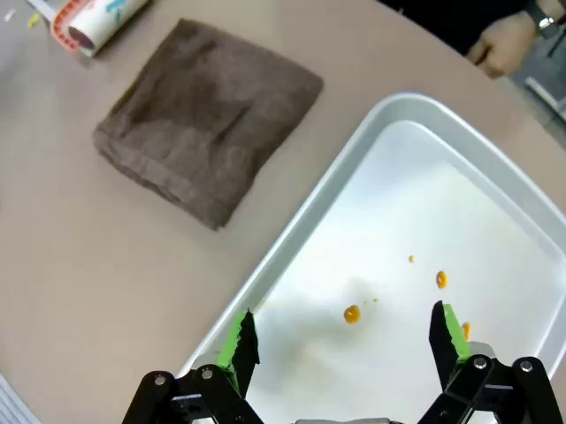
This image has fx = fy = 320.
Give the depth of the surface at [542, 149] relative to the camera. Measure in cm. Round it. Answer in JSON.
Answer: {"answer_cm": 26}
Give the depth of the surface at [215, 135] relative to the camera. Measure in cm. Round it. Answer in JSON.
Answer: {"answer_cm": 25}
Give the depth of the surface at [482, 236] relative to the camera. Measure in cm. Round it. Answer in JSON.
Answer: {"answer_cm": 24}
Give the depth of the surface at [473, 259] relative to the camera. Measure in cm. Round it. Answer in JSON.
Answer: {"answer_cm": 24}
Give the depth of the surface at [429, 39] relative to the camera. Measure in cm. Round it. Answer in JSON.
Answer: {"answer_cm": 28}
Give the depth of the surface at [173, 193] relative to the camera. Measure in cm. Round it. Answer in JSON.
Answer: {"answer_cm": 24}
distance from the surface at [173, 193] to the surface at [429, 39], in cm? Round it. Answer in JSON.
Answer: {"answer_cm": 30}
